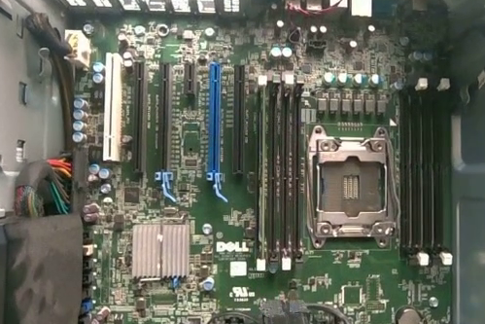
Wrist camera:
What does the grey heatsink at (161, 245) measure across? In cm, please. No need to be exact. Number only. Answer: 5
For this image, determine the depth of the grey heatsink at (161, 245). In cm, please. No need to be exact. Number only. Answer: 31
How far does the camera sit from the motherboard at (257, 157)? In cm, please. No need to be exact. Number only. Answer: 33
